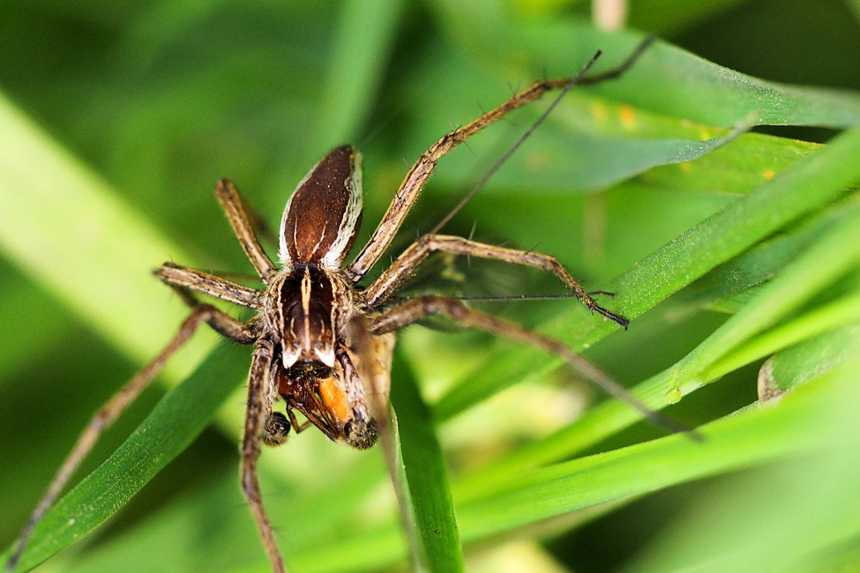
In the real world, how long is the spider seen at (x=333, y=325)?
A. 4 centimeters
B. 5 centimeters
A
